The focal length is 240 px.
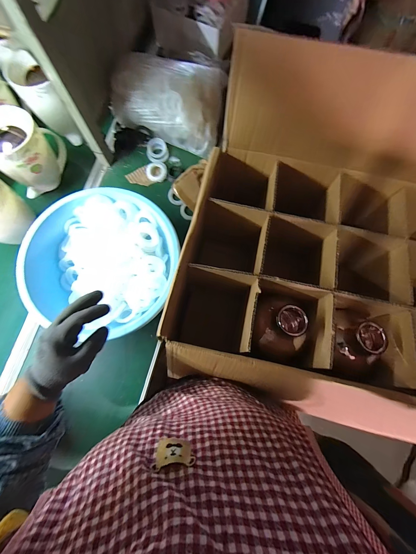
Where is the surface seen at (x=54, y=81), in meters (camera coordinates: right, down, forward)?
(-0.333, -0.427, 0.528)

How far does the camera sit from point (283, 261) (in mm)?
617

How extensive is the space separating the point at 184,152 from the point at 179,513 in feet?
2.878

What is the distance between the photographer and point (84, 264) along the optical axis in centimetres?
65.7

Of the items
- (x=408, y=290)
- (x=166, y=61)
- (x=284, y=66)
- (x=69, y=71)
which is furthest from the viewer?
(x=166, y=61)

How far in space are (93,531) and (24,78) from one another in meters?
0.973

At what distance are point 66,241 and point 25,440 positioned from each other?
1.574 feet

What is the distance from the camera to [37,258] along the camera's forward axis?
0.597 meters

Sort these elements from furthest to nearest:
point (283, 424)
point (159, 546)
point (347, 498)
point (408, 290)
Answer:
1. point (408, 290)
2. point (283, 424)
3. point (347, 498)
4. point (159, 546)

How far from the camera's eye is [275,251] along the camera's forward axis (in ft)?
2.028

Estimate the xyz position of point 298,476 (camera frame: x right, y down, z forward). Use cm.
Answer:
(8.5, 18.8, 22.8)

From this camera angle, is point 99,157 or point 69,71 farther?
point 99,157

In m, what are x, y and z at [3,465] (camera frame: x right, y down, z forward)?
(-0.248, 0.229, 0.294)

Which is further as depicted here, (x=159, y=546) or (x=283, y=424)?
(x=283, y=424)

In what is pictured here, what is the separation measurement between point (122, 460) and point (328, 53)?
0.582 m

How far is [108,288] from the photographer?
0.639 meters

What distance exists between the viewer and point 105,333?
0.354 metres

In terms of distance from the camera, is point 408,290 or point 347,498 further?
point 408,290

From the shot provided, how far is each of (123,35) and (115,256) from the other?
2.301ft

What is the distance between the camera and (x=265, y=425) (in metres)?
0.289

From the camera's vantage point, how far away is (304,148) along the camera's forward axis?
476mm

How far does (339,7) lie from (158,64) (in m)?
1.179

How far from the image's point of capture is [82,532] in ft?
0.676
